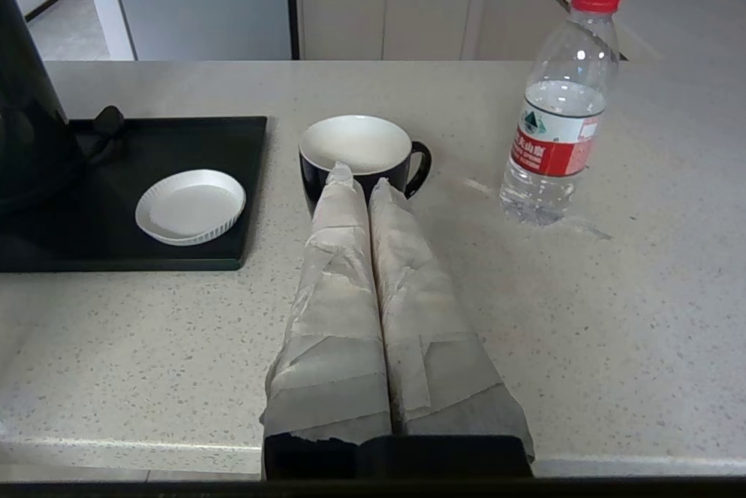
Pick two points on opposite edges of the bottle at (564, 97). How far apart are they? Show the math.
Physical size ≈ 5.8 cm
Edge pixels: (527, 85), (604, 110)
Size in pixels = √((604 − 527)² + (110 − 85)²) = 81 px
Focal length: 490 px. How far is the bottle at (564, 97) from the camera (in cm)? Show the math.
Depth = focal length × physical size / size in pixels = 490 × 5.8 / 81 = 35.1 cm
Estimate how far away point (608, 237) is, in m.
0.435
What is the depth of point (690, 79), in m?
0.647
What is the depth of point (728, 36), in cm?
75.6
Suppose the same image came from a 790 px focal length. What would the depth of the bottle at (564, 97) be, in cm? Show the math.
Depth = focal length × physical size / size in pixels = 790 × 5.8 / 81 = 56.6 cm
